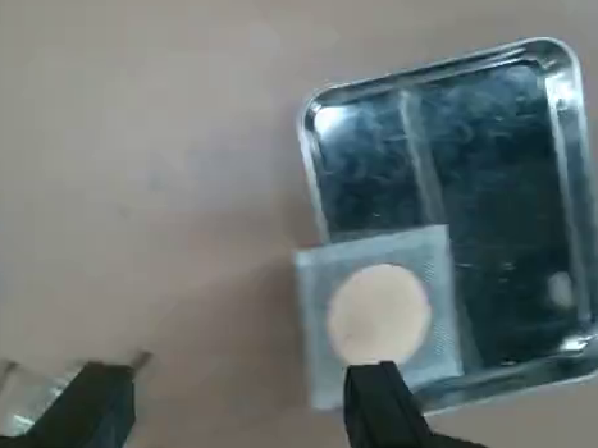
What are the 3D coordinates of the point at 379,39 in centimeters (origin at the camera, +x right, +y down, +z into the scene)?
(6.0, -13.8, 37.0)

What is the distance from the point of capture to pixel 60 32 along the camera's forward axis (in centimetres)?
35.6

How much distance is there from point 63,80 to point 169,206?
0.406 ft

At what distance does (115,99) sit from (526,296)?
357 millimetres

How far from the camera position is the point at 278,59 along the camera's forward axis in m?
0.368

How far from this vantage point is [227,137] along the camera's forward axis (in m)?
0.374

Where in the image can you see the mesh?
(379, 314)

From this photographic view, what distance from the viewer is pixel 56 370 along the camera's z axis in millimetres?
393

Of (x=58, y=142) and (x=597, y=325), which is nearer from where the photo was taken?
(x=58, y=142)

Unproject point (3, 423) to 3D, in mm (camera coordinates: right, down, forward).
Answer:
(-245, 165, 397)

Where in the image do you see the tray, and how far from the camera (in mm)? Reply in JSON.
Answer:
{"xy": [439, 69], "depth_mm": 371}

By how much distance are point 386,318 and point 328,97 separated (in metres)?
0.172

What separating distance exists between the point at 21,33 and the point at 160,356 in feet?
0.886

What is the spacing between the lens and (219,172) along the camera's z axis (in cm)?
37.8

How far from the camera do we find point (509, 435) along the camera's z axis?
0.424m

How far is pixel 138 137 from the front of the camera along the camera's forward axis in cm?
37.0

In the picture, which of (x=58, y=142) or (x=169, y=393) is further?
(x=169, y=393)

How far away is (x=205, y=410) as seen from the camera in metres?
0.405
